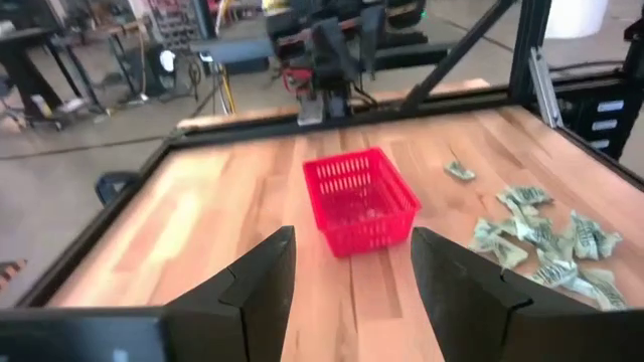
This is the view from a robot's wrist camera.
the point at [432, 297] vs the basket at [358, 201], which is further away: The basket at [358, 201].
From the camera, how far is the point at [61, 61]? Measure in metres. 3.636 meters.
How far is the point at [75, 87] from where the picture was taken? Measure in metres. 3.805 meters.
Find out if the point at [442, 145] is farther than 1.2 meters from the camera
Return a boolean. False
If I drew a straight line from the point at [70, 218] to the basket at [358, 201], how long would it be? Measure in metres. 2.377 meters.
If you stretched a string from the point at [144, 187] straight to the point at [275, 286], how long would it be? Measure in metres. 0.586 meters.
